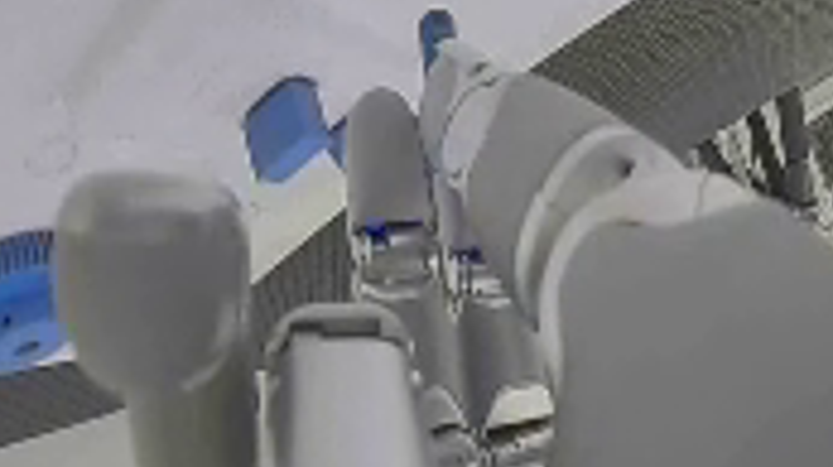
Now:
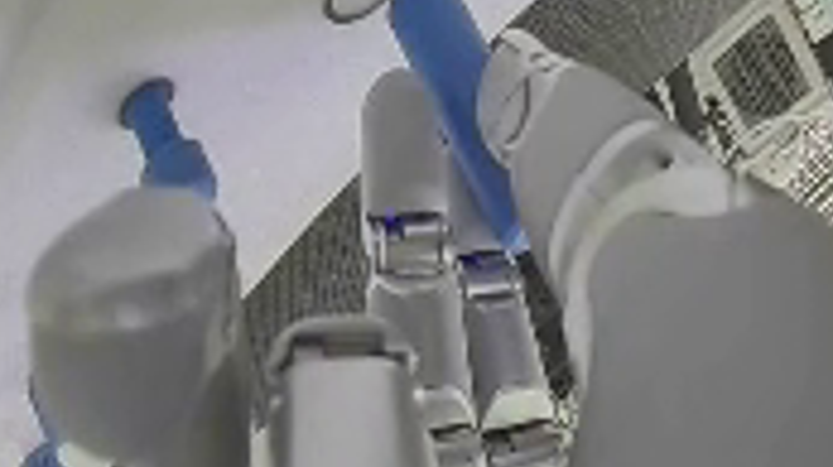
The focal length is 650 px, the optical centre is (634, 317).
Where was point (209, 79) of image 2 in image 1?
out of view
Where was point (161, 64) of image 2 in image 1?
out of view
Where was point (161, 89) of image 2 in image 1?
out of view
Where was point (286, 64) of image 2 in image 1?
out of view
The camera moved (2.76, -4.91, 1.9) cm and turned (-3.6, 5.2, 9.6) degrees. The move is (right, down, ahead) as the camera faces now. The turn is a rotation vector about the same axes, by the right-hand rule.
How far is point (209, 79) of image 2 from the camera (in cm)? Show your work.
Match in image 1: out of view, so can't triangulate
Estimated depth ≈ 11.1 cm
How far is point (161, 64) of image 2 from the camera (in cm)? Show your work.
Match in image 1: out of view, so can't triangulate
Estimated depth ≈ 9.6 cm
